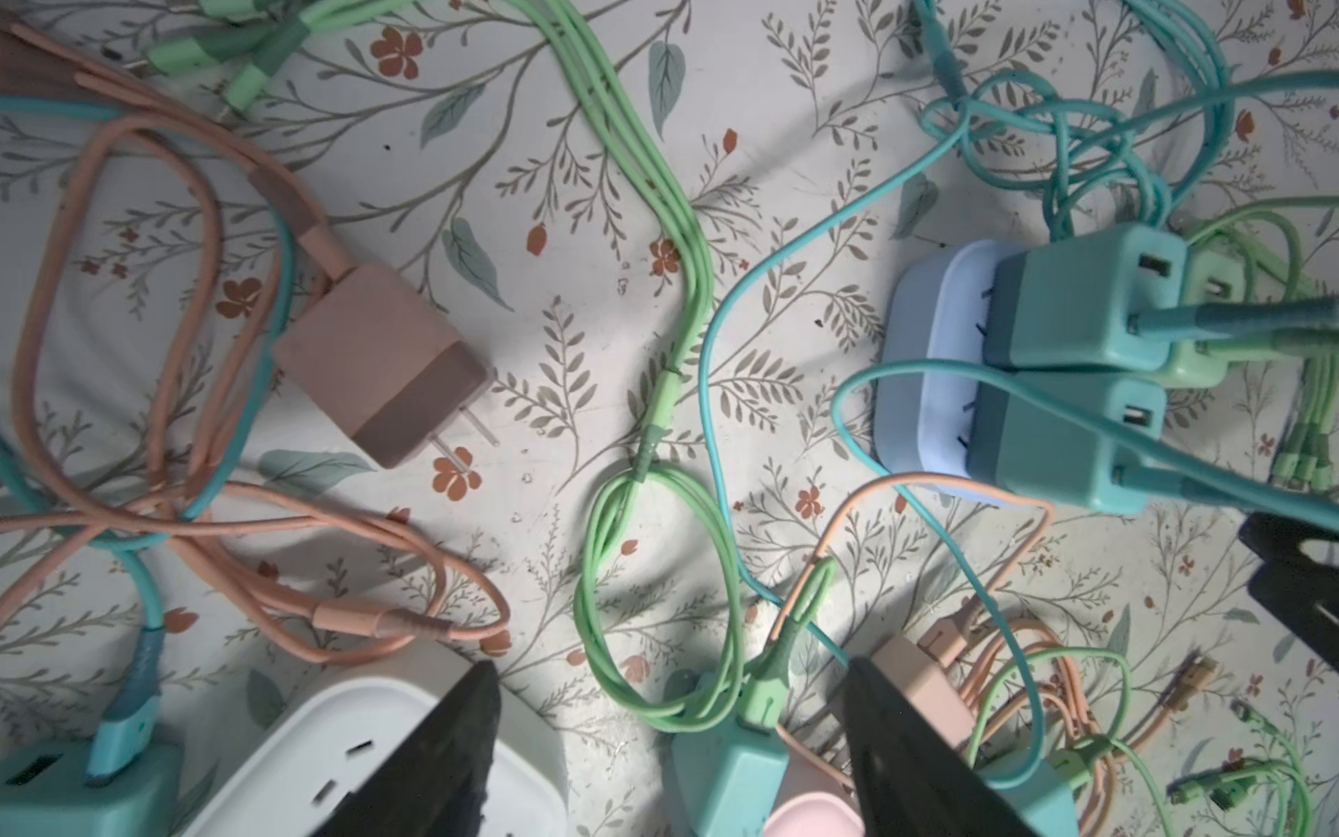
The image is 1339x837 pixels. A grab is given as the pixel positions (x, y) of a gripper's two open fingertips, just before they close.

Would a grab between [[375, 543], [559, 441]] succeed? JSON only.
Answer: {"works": false, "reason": "misses"}

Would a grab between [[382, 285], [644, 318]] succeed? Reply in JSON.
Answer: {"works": false, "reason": "finger_hits_object"}

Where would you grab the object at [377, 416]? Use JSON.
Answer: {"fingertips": [[304, 418], [457, 276]]}

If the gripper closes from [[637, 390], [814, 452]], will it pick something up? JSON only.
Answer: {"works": false, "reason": "blocked"}

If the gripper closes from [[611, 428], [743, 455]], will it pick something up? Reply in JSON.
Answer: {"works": true}

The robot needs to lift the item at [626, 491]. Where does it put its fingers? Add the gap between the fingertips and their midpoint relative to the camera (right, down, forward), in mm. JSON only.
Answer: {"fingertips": [[614, 394], [731, 412]], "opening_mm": 47, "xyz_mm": [2, -5, 181]}

